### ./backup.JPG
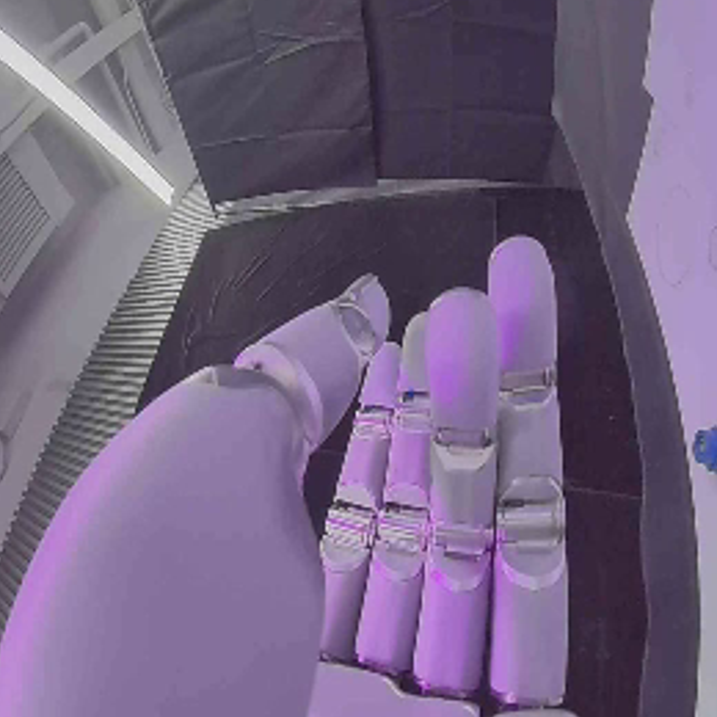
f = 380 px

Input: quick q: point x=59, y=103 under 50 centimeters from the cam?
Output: no
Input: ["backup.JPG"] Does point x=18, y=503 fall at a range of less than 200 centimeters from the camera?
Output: yes
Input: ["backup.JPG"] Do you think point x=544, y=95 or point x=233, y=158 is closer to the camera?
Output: point x=544, y=95
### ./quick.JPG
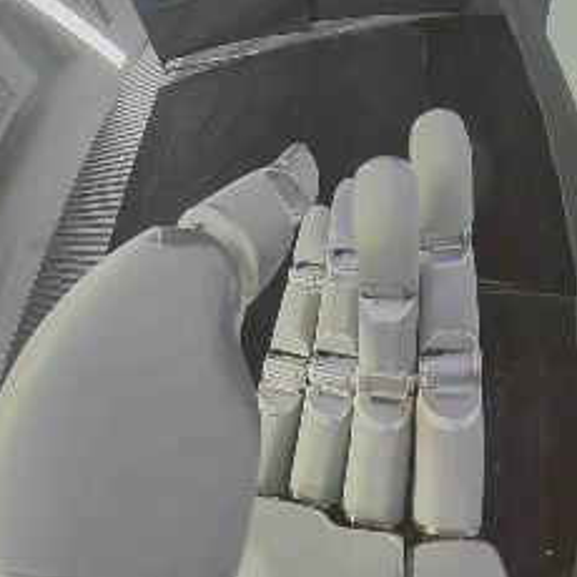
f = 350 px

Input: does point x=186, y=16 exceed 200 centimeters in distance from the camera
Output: no
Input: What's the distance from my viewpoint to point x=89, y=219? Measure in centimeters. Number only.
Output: 111.6
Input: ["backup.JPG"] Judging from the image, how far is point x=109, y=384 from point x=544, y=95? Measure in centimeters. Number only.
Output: 154.0
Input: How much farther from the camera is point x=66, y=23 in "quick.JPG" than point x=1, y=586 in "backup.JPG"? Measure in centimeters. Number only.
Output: 46.7
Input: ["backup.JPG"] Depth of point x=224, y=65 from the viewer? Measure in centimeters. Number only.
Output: 101.7
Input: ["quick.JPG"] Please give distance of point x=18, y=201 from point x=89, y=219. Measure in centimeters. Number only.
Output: 52.2
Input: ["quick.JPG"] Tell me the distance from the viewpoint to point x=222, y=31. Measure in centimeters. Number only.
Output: 116.5
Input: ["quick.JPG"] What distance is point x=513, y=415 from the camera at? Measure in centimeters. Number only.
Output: 62.5
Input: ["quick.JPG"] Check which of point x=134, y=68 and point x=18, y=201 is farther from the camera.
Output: point x=134, y=68
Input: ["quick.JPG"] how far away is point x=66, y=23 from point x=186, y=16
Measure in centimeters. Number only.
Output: 63.7
